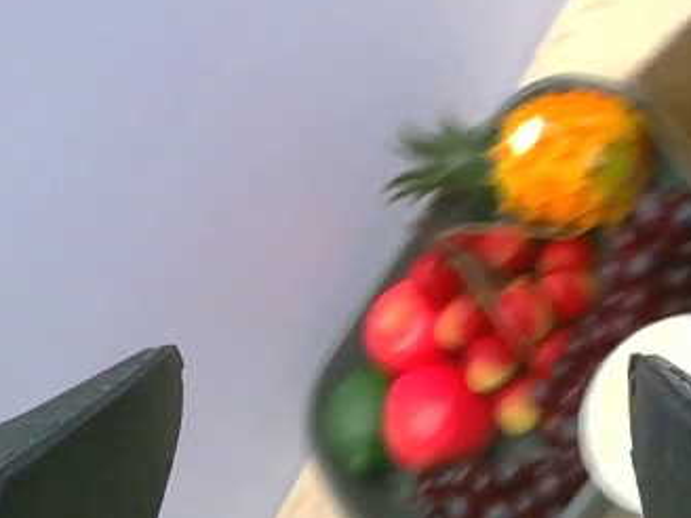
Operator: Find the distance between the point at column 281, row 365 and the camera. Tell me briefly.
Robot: The depth of the point at column 281, row 365 is 686 mm.
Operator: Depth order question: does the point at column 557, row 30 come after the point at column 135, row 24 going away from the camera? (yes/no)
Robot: Yes
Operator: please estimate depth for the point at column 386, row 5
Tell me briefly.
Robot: The point at column 386, row 5 lies at roughly 631 mm from the camera.
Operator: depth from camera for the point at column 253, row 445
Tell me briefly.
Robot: The distance between the lens and the point at column 253, row 445 is 696 mm.
